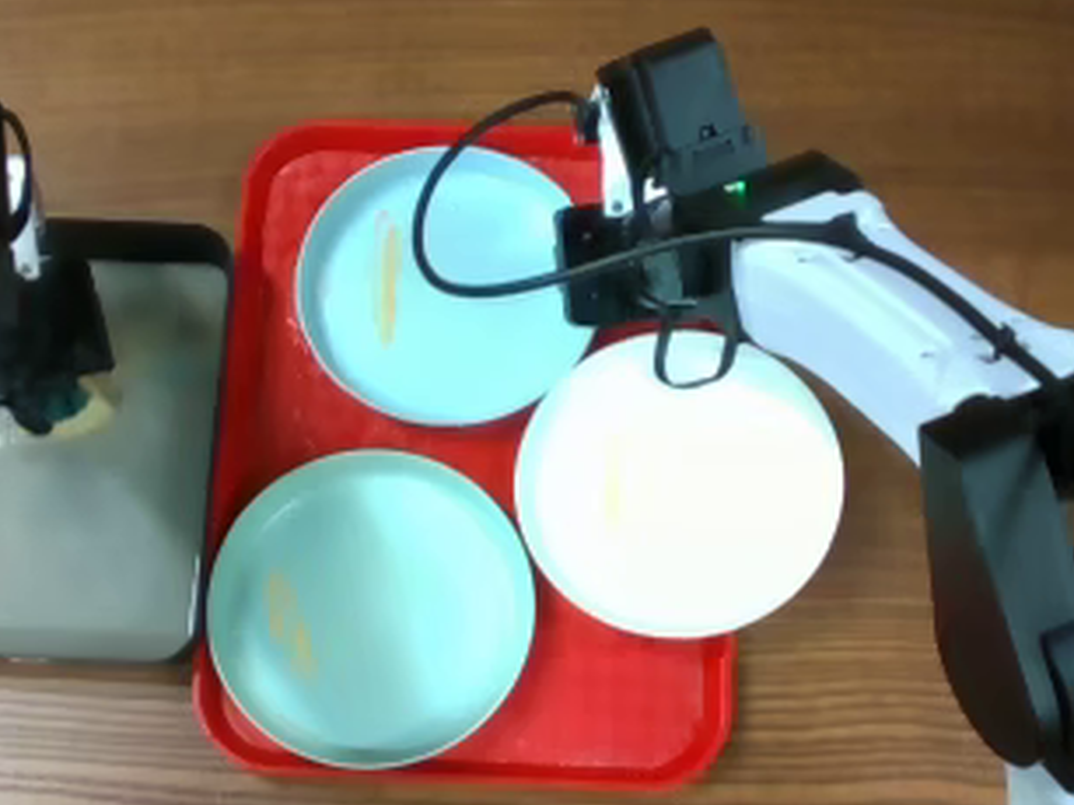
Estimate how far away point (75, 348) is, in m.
0.856
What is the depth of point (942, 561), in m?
0.544
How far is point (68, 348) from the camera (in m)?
0.856
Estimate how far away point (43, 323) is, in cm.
82.8
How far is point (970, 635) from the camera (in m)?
0.544
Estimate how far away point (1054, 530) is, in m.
0.512
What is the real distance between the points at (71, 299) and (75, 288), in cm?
0.6
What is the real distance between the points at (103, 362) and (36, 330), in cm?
4.9
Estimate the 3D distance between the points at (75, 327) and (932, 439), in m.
0.500
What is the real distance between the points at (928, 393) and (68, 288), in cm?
48.7
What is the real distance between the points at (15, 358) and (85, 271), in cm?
7.6
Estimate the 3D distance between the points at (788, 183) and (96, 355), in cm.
37.9
